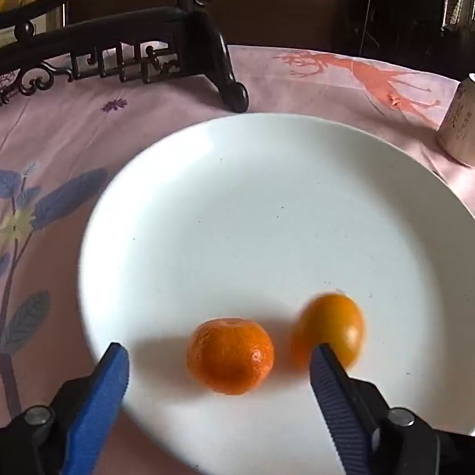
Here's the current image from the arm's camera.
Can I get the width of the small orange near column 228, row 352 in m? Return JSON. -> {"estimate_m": 0.038}
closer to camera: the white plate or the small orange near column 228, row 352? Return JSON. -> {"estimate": "small orange"}
